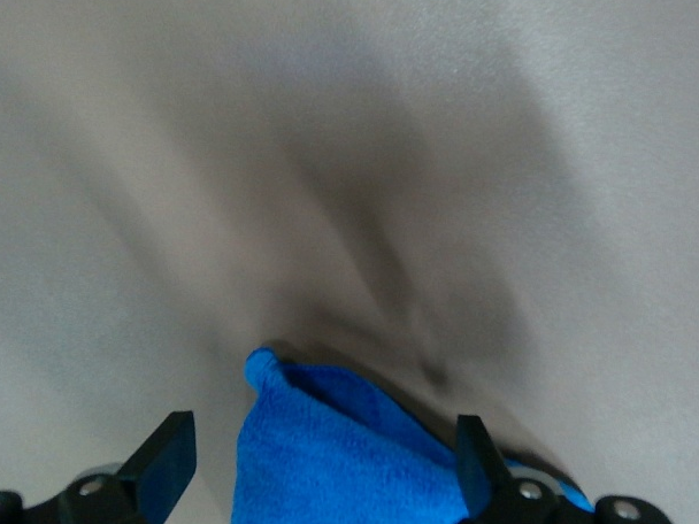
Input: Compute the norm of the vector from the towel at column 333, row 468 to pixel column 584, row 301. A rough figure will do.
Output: Best guess: 108 millimeters.
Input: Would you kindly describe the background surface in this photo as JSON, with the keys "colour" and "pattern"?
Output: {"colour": "light grey", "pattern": "plain"}
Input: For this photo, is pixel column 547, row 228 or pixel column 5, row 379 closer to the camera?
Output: pixel column 547, row 228
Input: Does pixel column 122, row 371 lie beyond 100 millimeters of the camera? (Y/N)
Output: Y.
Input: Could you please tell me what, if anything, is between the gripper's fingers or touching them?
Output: a blue cloth
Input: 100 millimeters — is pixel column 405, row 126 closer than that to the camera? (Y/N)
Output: N.
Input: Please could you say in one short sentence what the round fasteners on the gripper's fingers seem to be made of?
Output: They seem to be made of metal.
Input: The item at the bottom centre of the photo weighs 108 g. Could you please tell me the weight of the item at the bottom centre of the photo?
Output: 108 g
